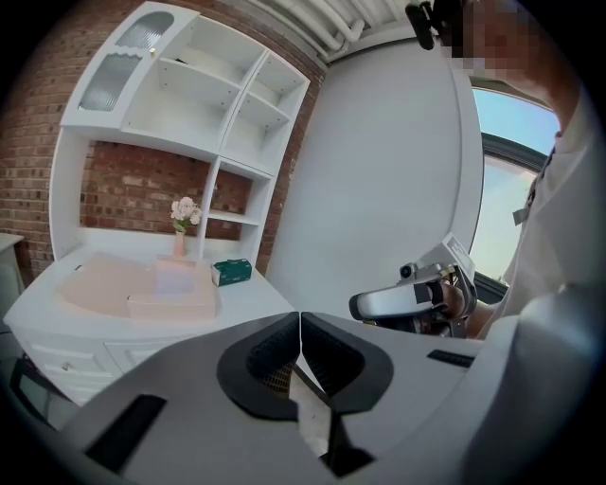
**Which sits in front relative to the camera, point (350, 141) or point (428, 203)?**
Point (428, 203)

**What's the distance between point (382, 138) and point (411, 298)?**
Approximately 906 mm

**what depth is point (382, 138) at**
Approximately 645 mm

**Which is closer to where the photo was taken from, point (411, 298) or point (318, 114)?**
Point (411, 298)

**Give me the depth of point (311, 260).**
Approximately 952 mm

